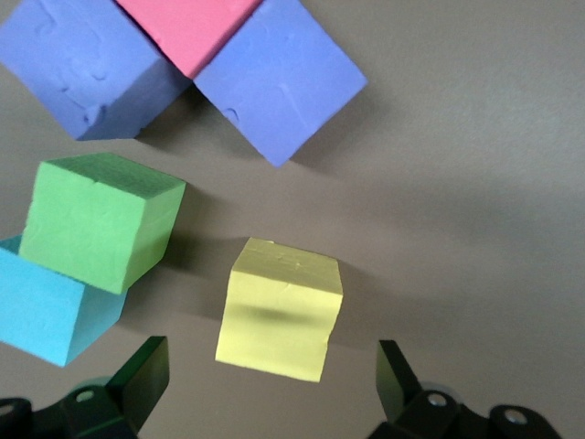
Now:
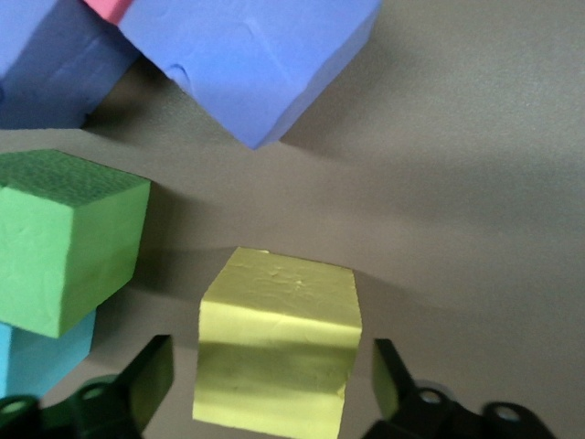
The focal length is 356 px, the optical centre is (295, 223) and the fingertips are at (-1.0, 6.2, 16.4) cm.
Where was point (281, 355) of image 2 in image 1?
[284, 313]
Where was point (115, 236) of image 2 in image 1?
[160, 222]
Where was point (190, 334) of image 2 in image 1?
[206, 304]
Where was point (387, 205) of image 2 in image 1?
[364, 212]
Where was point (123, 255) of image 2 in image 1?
[162, 238]
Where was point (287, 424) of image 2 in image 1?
[284, 366]
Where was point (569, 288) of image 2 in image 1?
[495, 281]
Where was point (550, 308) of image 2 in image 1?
[482, 296]
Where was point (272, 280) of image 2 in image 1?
[279, 261]
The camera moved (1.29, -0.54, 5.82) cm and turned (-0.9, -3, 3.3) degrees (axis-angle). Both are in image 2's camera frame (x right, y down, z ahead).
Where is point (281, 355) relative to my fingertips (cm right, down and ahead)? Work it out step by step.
Same point in image 1: (284, 313)
Lens distortion: small
With the camera's turn undone = (284, 313) rotated by (0.9, 3, -3.3) degrees = (308, 307)
Disparity in y = 307 - 355 = -48 px
Pixels from centre = 307 - 223 = 84 px
Depth = (focal length × move down - pixels from centre × move ahead) / disparity = (356 × (-0.54) - 84 × 5.82) / (-48) = (-192.24 - 488.88) / (-48) = -681.12 / (-48) = 14.2 cm
Right of the camera = (x - centre x) × depth / focal length = (281 - 295) × 14.2 / 356 = -0.6 cm
Down from the camera = (y - centre y) × depth / focal length = (355 - 223) × 14.2 / 356 = 5.3 cm
From the fingertips = (right, down, depth) - fingertips = (-0.6, 5.3, 14.2) - (-1.0, 6.2, 16.4) = (0.4, -0.9, -2.2) cm
Would closing now pinch that exact spot? maybe
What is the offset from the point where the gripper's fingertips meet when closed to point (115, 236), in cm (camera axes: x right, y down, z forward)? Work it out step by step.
Same point in image 1: (160, 222)
Lens distortion: small
With the camera's turn undone = (160, 222) rotated by (0.9, 3, -3.3) degrees = (181, 224)
Disparity in x = 181 - 115 = 66 px
Pixels from centre = 181 - 295 = -114 px
Depth = (focal length × move right - pixels from centre × move ahead) / disparity = (356 × 1.29 - (-114) × 5.82) / 66 = (459.24 - (-663.48)) / 66 = 1122.72 / 66 = 17.0 cm
Right of the camera = (x - centre x) × depth / focal length = (115 - 295) × 17.0 / 356 = -8.6 cm
Down from the camera = (y - centre y) × depth / focal length = (236 - 223) × 17.0 / 356 = 0.6 cm
From the fingertips = (right, down, depth) - fingertips = (-8.6, 0.6, 17.0) - (-1.0, 6.2, 16.4) = (-7.6, -5.6, 0.6) cm
Would closing now pinch that exact spot? no
